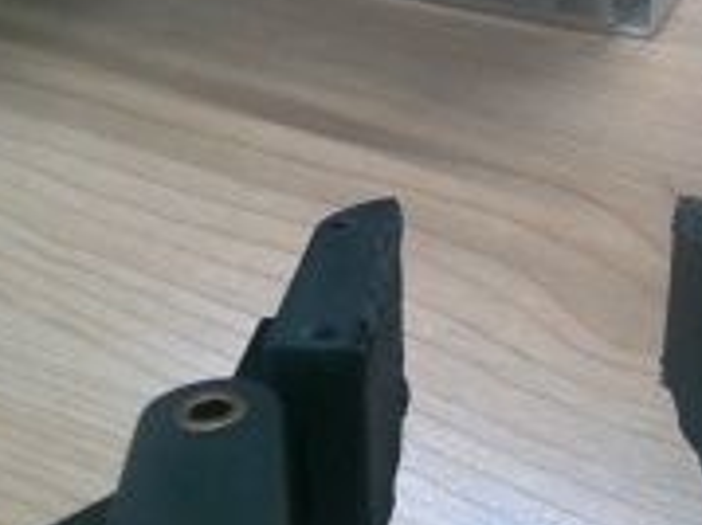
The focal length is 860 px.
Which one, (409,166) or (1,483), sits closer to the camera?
(1,483)

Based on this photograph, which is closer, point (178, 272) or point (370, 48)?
point (178, 272)

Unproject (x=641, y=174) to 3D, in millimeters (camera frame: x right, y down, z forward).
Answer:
(68, -21, 191)

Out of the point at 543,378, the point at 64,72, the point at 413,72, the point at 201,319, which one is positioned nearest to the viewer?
the point at 543,378

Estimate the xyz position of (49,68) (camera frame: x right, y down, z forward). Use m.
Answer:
(-0.094, -0.062, 0.282)

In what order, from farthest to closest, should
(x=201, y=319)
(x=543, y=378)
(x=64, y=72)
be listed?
(x=64, y=72), (x=201, y=319), (x=543, y=378)

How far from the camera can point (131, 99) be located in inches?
10.20

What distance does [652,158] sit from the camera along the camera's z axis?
19.4 cm

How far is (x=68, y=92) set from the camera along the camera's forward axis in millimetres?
270

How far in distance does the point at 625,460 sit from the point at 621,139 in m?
0.086

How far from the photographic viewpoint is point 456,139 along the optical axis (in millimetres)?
215

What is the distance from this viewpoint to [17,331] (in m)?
0.206

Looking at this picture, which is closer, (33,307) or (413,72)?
(33,307)

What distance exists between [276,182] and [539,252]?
7.2 cm

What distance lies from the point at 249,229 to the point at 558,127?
8.0 cm

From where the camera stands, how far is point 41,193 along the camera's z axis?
239mm

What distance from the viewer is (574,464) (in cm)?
15.0

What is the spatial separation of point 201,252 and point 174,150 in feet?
0.138

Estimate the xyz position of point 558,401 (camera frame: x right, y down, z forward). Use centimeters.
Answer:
(3.9, 2.6, 15.9)

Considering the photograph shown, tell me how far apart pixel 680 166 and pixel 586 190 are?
2.3cm

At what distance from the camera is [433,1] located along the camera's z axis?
258 millimetres

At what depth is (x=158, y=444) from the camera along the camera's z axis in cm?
6.9

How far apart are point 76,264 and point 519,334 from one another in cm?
11.0
